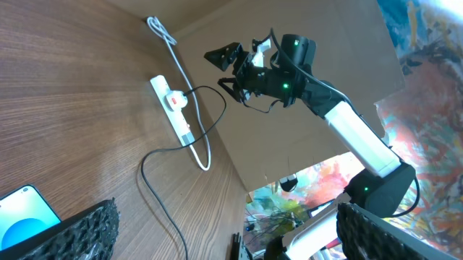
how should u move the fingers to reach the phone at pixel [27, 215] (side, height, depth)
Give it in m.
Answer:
0.195 m to the left; 0.099 m down; 0.092 m forward
